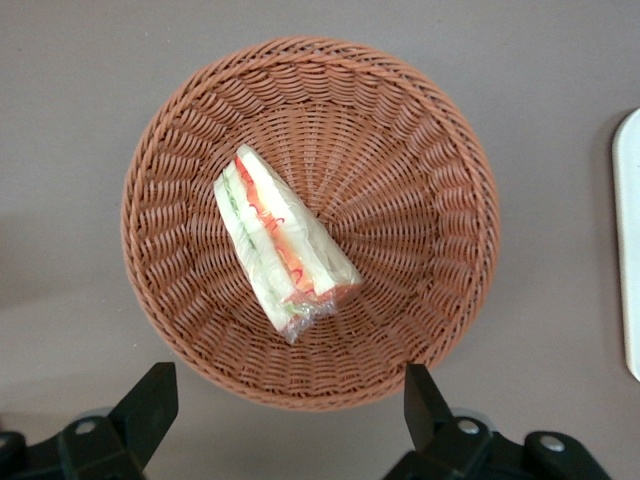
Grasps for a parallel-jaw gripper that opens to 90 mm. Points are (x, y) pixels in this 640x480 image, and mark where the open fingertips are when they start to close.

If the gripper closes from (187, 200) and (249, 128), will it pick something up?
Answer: No

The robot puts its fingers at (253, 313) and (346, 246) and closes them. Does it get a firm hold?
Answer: Yes

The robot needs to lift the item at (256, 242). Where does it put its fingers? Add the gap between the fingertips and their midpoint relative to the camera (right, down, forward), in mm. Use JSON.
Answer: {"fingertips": [[226, 280], [337, 228]], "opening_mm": 83, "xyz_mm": [-28, 7, 257]}

